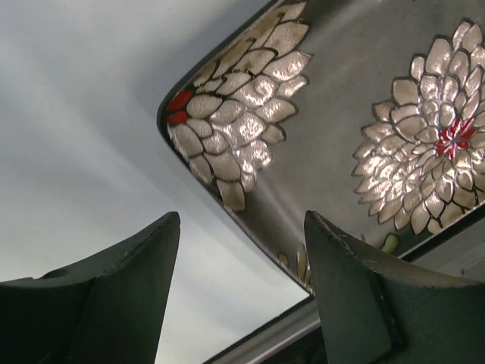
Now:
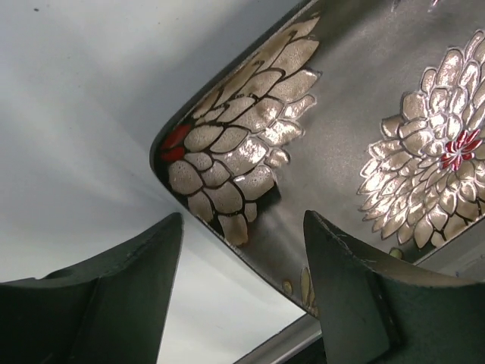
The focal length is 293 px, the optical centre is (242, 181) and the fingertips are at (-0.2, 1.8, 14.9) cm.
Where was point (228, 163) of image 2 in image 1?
[227, 134]
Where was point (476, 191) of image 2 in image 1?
[473, 180]
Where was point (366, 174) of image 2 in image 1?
[360, 156]
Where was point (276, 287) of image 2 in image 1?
[272, 258]
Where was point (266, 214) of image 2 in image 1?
[263, 186]
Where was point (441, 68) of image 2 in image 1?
[430, 56]
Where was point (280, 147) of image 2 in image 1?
[276, 124]
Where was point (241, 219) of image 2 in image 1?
[238, 188]
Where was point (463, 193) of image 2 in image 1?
[460, 182]
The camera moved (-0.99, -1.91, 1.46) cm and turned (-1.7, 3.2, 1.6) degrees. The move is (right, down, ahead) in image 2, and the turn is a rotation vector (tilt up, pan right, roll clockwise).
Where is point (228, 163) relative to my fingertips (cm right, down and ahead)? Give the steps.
Match in image 1: (227, 134)
Lens distortion: small
Corrected for the turn = (227, 134) rotated by (1.7, -3.2, -1.6) degrees = (209, 125)
Parallax in y = 125 − 163 = -38 px
Pixels from centre = 125 − 181 = -56 px
Depth = (focal length × move down − pixels from centre × move ahead) ÷ parallax = (293 × (-1.91) − (-56) × 1.46) ÷ (-38) = (-559.63 − (-81.76)) ÷ (-38) = -477.87 ÷ (-38) = 12.6 cm
Right of the camera = (x − centre x) × depth ÷ focal length = (228 − 242) × 12.6 ÷ 293 = -0.6 cm
Down from the camera = (y − centre y) × depth ÷ focal length = (163 − 181) × 12.6 ÷ 293 = -0.8 cm
Offset = (right, down, depth) − fingertips = (-0.6, -0.8, 12.6) − (-0.2, 1.8, 14.9) = (-0.4, -2.6, -2.3) cm
Between the fingers? no
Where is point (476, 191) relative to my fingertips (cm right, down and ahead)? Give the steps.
Match in image 1: (473, 180)
Lens distortion: small
Corrected for the turn = (473, 180) rotated by (1.7, -3.2, -1.6) degrees = (448, 166)
Parallax in x = 448 − 476 = -28 px
Pixels from centre = 448 − 242 = 206 px
Depth = (focal length × move right − pixels from centre × move ahead) ÷ parallax = (293 × (-0.99) − 206 × 1.46) ÷ (-28) = (-290.07 − 300.76) ÷ (-28) = -590.83 ÷ (-28) = 21.1 cm
Right of the camera ≈ 17.2 cm
Down from the camera ≈ 0.7 cm
Offset = (right, down, depth) − fingertips = (17.2, 0.7, 21.1) − (-0.2, 1.8, 14.9) = (17.4, -1.1, 6.2) cm
Between the fingers? no
